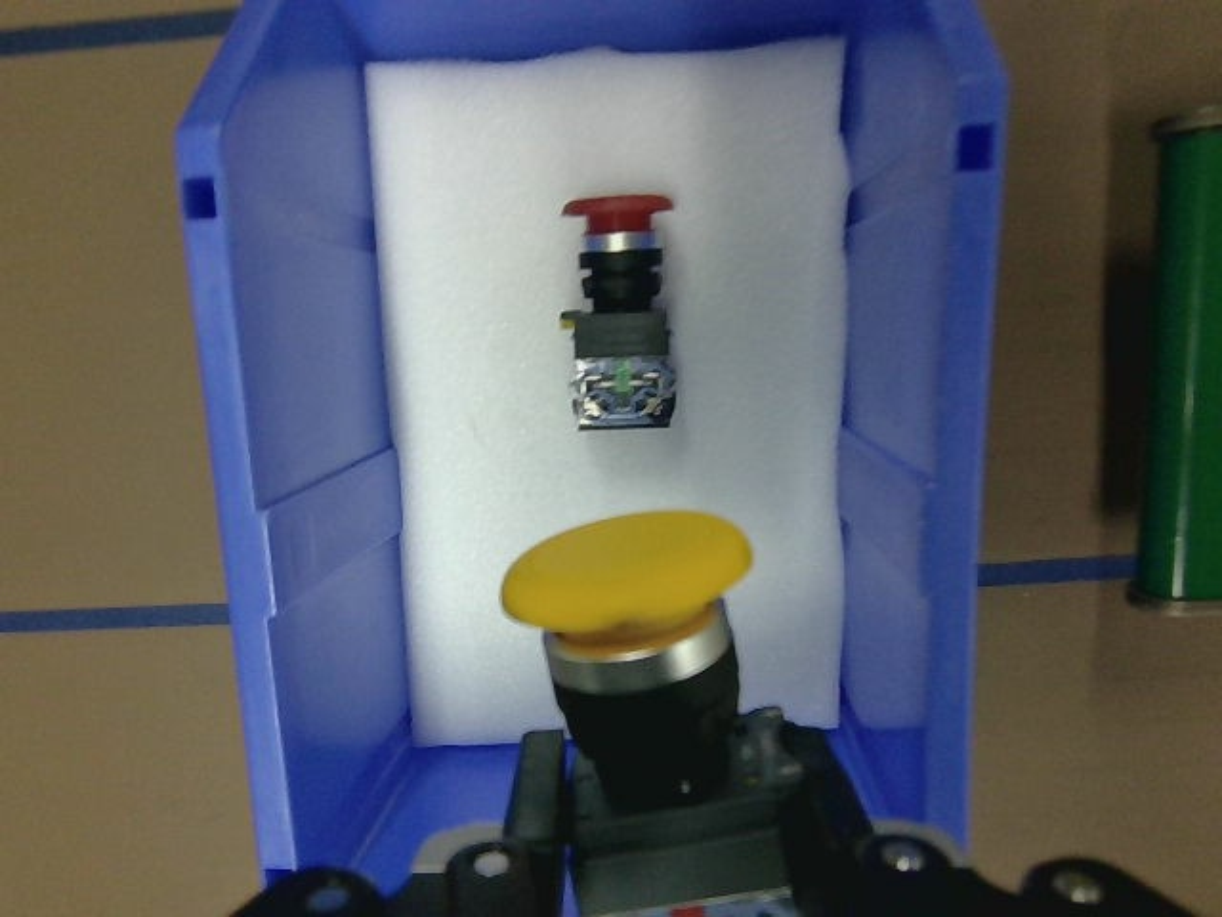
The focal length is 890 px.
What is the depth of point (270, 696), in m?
0.25
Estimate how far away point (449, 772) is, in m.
0.34
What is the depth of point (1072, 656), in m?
0.37
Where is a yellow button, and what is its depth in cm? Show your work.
Position in the image: (625, 574)
Opposite edges: (506, 573), (743, 573)
Apparent span = 743 − 506 = 237 px
Actual span ≈ 4.0 cm
Distance = focal length × actual span ÷ apparent span = 890 × 4.0 ÷ 237 = 15.0 cm
